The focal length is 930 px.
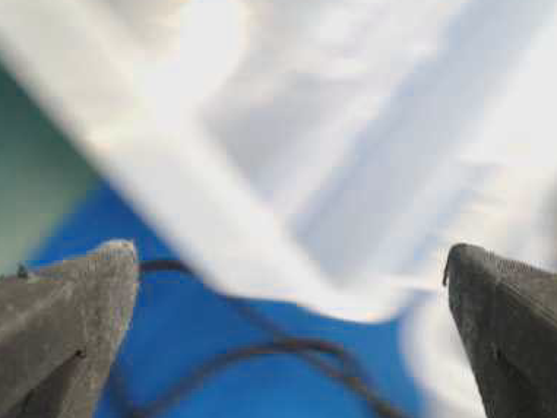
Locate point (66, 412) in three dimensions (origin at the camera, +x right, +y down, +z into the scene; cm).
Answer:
(-3.1, 3.0, 13.6)

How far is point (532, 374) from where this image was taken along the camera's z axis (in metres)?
0.12

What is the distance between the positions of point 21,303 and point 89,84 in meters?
0.15

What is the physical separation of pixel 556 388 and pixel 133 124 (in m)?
0.17

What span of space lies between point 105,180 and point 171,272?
2.25 inches

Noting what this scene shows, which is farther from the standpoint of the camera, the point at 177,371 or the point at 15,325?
the point at 177,371

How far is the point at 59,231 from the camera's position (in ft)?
1.27

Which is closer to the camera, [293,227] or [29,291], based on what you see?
[29,291]

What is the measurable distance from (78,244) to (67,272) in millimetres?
247

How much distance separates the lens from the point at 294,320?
0.36 meters

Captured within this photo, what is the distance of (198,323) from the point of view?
0.36 meters

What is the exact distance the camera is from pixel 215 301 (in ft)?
1.19

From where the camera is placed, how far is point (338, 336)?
35.0 cm

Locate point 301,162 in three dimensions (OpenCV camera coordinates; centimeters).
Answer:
(1.0, -1.9, 39.0)

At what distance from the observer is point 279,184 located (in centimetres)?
38.5

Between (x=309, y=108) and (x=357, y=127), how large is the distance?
0.88 inches

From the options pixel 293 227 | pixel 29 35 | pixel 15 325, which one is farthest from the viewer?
pixel 293 227

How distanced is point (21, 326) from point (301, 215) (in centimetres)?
26.5

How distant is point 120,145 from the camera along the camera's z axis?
0.27 meters

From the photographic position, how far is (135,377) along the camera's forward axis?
1.144ft

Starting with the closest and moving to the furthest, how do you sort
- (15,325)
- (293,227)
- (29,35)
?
(15,325) < (29,35) < (293,227)

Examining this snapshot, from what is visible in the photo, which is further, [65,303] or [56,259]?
[56,259]

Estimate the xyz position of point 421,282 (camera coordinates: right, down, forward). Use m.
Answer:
(0.055, 0.028, 0.356)
